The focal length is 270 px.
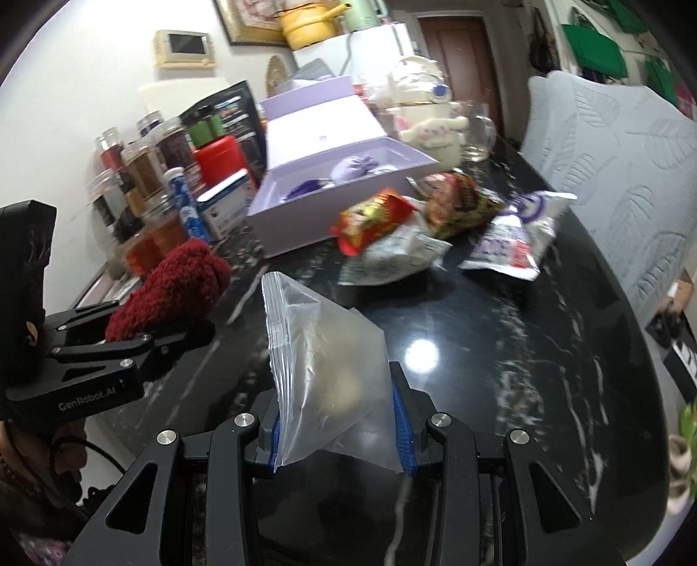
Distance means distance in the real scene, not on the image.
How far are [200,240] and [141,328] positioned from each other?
0.071 meters

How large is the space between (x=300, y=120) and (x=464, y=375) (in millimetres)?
581

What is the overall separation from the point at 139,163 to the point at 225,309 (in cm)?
30.9

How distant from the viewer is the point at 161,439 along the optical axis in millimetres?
60

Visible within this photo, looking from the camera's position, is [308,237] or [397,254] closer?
[397,254]

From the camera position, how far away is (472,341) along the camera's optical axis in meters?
0.159

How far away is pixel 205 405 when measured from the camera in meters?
0.176

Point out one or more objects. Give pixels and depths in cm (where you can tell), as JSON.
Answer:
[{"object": "clear zip bag", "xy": [327, 361]}, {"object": "grey chair", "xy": [619, 165]}, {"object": "glass mug", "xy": [475, 135]}, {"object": "white plush kettle", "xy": [427, 126], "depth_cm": 29.7}]

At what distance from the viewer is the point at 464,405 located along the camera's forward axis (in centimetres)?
13.1

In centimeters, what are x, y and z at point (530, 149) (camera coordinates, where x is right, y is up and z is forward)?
(64.4, 50.8, 65.1)

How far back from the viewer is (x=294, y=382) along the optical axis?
0.089 m

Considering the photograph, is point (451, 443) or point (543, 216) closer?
point (451, 443)

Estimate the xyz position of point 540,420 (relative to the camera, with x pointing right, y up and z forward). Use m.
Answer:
(0.108, -0.068, 0.106)

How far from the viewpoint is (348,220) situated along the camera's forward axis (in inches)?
7.89

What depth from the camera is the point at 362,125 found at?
0.441m

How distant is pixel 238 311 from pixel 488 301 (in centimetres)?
22.2

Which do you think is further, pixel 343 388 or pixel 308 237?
pixel 308 237

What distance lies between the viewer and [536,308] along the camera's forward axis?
158 mm
